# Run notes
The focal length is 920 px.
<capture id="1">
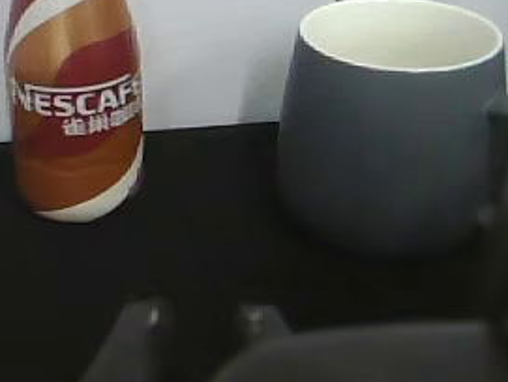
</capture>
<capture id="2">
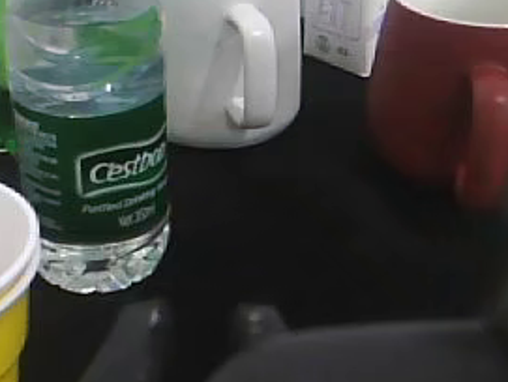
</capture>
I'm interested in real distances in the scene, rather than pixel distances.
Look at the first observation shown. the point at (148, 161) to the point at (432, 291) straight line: 152 mm
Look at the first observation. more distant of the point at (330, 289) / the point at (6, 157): The point at (6, 157)
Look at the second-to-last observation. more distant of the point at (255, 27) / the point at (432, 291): The point at (255, 27)
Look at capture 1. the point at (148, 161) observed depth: 439 mm
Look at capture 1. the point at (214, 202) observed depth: 407 mm
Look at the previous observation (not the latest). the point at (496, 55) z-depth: 352 mm
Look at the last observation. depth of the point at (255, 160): 453 mm
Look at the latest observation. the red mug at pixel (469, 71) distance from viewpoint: 400 mm
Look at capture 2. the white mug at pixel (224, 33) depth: 433 mm
